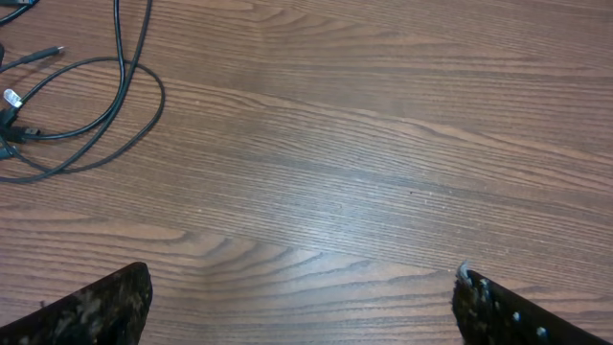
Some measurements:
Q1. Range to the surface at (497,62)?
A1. 15.4in.

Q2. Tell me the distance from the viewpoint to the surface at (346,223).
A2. 12.5in.

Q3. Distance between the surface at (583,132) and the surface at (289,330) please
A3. 16.2in.

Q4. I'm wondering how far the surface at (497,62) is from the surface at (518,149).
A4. 4.6in.

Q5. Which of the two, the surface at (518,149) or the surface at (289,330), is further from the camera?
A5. The surface at (518,149).

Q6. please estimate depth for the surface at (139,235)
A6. 11.7in.

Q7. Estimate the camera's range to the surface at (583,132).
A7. 14.7in.

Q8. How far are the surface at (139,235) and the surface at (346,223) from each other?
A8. 8.0in.

